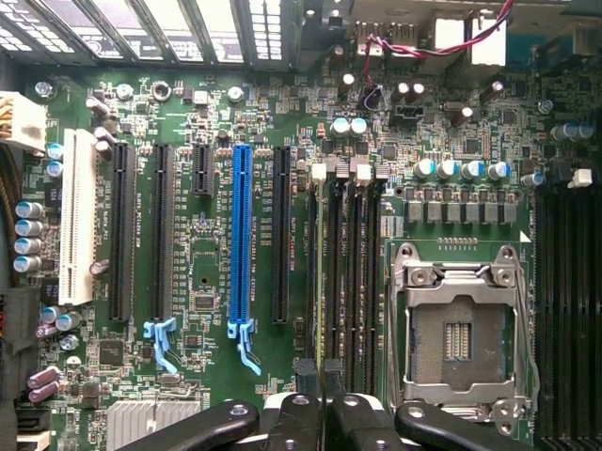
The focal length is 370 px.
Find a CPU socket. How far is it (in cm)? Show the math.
Position in the image: (461, 330)
Opposite edges: (387, 337), (529, 340)
Span in the image = sqrt((529 - 387)^2 + (340 - 337)^2) = 142 px
Real span: about 7.7 cm
Distance from the camera = focal length * real span / span in the image = 370 * 7.7 / 142 = 20.1 cm
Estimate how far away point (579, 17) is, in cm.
17.9
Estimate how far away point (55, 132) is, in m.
0.194
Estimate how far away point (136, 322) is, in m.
0.194
